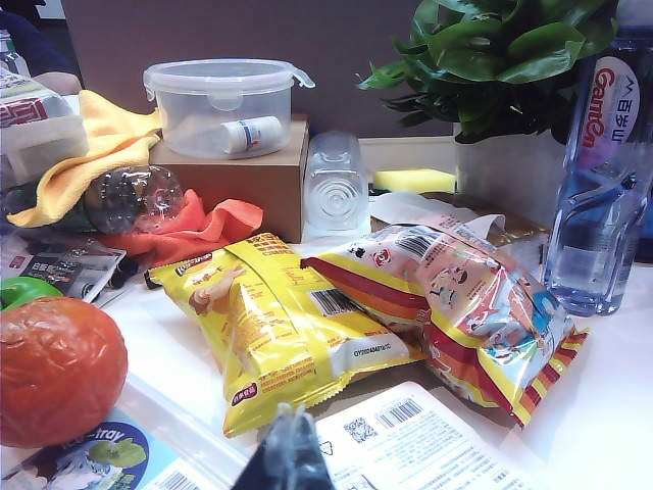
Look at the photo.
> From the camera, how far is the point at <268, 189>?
0.485 m from the camera.
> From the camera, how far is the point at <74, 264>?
0.435 m from the camera.
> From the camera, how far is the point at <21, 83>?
0.449 m from the camera.
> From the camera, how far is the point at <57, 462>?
0.237 m from the camera.
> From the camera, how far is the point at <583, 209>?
0.350 m from the camera.
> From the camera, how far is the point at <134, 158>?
0.454 m from the camera.
